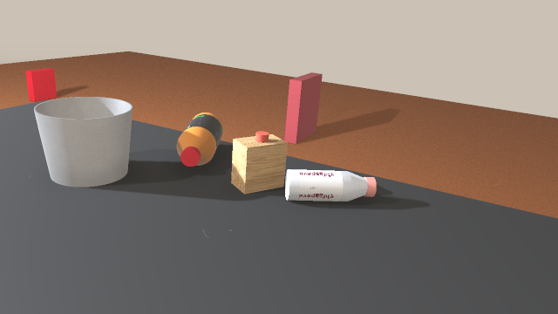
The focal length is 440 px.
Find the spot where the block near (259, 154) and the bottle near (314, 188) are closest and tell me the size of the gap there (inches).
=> ~0.7 inches
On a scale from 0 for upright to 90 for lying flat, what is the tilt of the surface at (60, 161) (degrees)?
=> ~6°
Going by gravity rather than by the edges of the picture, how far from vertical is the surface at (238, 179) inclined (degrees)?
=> ~0°
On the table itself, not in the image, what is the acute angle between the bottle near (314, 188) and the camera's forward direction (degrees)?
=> ~82°
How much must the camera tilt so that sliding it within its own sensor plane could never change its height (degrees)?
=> ~70°
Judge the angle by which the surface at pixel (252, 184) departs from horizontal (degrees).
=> ~90°
